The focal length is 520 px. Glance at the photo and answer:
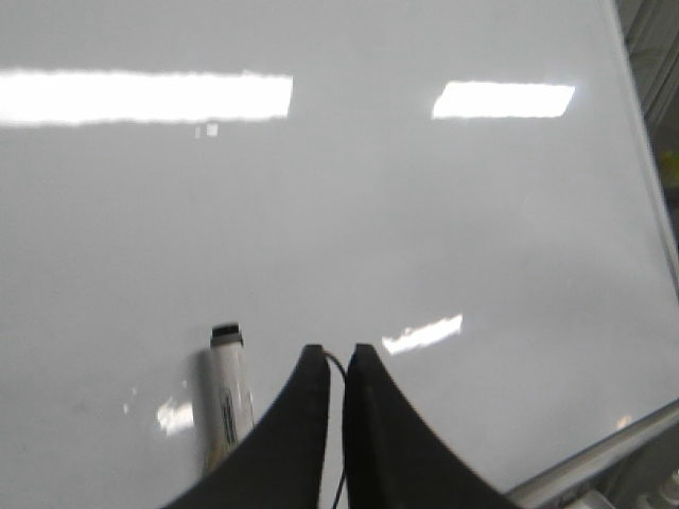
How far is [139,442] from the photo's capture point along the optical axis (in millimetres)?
242

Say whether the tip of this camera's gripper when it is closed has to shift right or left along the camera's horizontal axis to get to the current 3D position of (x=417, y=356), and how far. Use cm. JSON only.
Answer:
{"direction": "right", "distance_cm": 5.0}

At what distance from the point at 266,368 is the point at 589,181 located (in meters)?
0.352

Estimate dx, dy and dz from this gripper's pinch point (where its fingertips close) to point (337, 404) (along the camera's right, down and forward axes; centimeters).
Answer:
(0.0, 0.5, -0.1)

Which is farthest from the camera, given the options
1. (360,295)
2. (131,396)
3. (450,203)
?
(450,203)

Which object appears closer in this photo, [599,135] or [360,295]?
[360,295]

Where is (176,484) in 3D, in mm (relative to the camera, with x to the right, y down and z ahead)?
(-76, 117, 247)

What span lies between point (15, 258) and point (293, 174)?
0.148 meters

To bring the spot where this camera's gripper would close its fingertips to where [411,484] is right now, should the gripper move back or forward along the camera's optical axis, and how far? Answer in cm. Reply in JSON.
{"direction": "back", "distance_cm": 5.1}

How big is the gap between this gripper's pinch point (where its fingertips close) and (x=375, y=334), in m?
0.212

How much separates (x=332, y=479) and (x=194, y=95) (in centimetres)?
22.5

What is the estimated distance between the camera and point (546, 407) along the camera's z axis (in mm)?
393

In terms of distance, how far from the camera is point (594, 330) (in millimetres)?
445

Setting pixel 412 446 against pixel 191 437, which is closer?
pixel 412 446

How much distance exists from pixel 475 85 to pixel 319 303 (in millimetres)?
226

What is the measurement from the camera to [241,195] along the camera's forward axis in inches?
11.50

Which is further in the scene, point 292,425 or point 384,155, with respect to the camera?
point 384,155

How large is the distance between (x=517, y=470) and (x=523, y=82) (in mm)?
307

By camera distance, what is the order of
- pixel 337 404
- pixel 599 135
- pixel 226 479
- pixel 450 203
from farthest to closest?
pixel 599 135, pixel 450 203, pixel 337 404, pixel 226 479

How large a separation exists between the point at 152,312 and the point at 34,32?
14.2 centimetres

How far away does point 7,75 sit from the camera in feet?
0.784

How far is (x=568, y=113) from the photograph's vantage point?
18.87 inches

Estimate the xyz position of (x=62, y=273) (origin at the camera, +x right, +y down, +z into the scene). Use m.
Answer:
(-0.125, 0.018, 0.238)

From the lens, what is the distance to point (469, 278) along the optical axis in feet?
1.236

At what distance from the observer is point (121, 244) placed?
25.4cm

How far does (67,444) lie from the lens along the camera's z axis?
0.227 m

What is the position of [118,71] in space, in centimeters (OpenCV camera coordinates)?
(-11.2, -8.2, 26.6)
